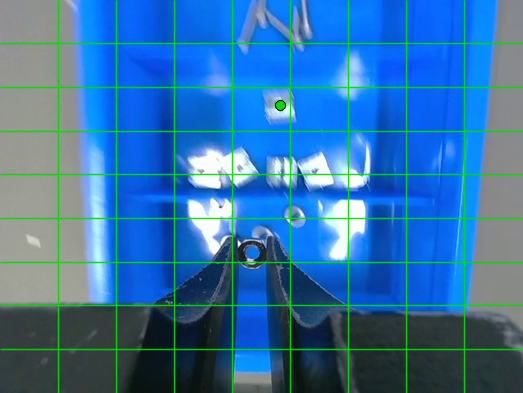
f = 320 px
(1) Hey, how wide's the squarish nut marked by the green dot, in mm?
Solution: The squarish nut marked by the green dot is approximately 21 millimetres in width.
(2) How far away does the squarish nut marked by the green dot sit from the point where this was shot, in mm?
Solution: The z-distance from the camera to the squarish nut marked by the green dot is 232 millimetres.
